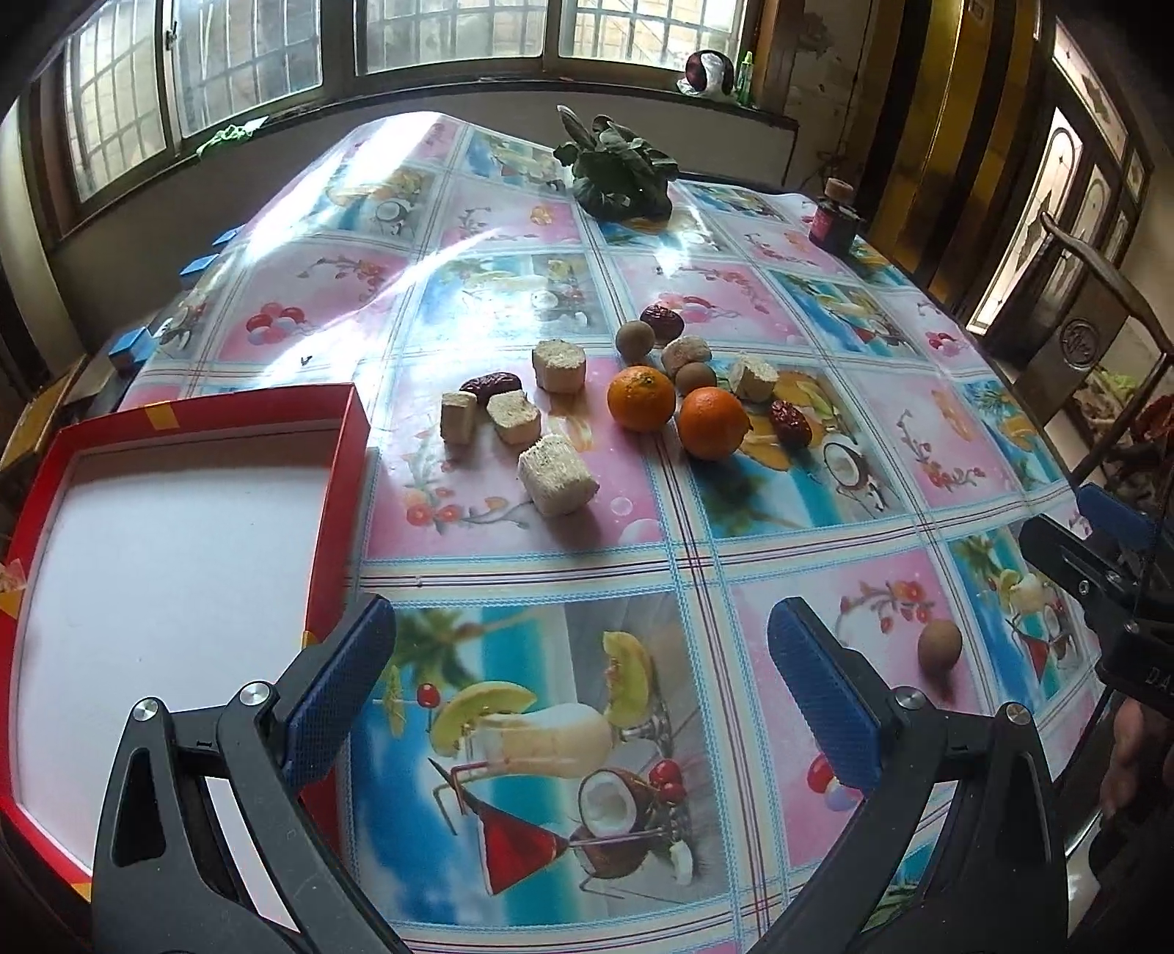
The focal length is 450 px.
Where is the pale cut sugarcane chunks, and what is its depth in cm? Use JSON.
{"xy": [556, 475], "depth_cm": 17.6}
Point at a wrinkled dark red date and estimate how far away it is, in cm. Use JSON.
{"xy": [789, 424], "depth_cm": 22.3}
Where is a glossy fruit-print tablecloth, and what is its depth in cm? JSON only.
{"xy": [514, 279], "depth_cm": 31.3}
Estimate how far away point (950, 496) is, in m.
0.220
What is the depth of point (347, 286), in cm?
29.0
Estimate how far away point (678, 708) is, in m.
0.146
